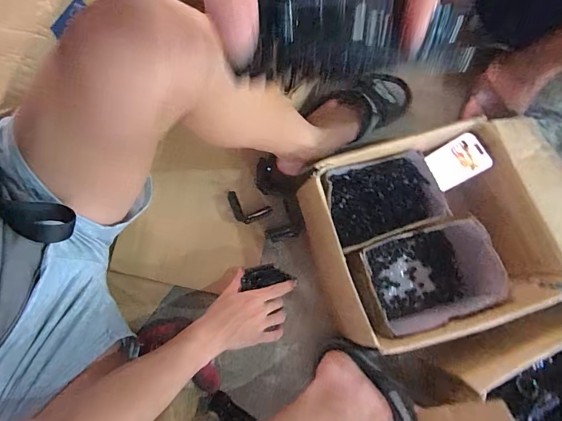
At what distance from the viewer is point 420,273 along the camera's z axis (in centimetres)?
67.9

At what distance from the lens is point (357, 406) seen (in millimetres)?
530

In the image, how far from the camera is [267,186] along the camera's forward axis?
66.6 centimetres

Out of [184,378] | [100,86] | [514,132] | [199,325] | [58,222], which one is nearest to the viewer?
[100,86]

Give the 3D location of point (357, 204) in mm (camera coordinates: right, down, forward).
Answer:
(130, -11, 630)

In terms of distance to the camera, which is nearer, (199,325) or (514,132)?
(199,325)

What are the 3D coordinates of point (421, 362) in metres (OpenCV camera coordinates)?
(0.239, 0.261, 0.634)

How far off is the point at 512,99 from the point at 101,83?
0.700 metres

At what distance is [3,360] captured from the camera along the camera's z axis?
1.230ft

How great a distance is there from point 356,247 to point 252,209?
204 mm

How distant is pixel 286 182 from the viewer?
0.665 metres

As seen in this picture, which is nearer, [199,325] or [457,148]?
[199,325]

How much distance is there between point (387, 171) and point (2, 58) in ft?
2.085

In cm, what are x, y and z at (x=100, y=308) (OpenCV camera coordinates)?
(-26.1, 14.2, 48.4)

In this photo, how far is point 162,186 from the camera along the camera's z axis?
632 mm

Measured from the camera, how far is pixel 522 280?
64.4 cm

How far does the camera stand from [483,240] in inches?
24.10

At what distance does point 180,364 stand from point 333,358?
0.253 metres

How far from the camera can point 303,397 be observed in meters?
0.538

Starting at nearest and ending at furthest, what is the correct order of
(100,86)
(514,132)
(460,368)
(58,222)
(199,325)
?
(100,86) < (58,222) < (199,325) < (460,368) < (514,132)

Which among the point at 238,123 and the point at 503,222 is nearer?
the point at 238,123

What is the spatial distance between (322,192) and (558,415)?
1.634 ft

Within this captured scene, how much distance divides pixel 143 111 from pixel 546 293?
25.19 inches
